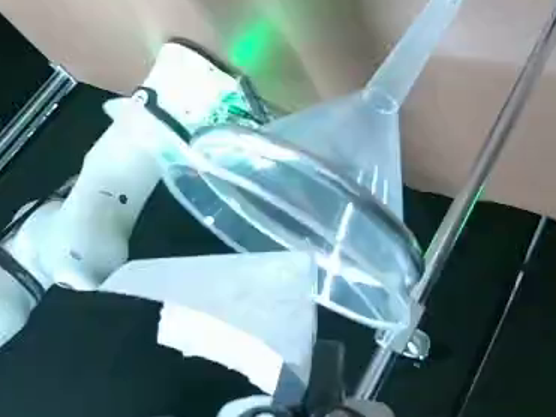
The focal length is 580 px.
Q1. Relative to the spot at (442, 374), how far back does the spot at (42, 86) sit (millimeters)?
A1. 687 millimeters

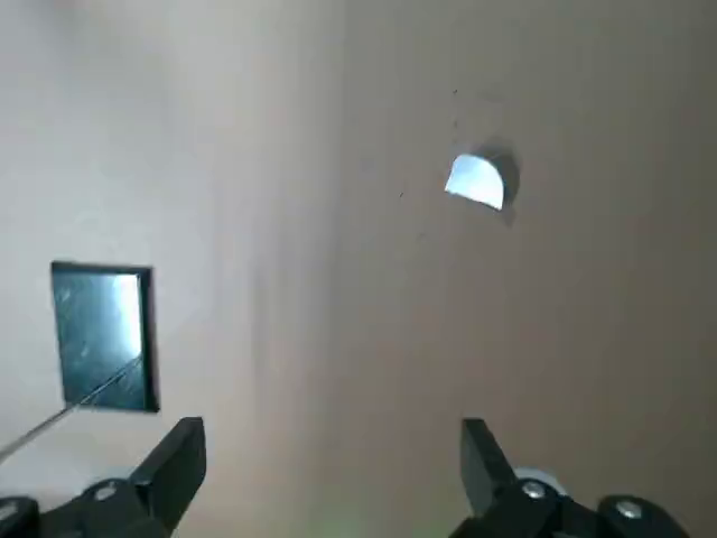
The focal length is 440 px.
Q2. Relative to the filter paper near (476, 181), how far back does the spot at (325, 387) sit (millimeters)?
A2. 83 millimeters

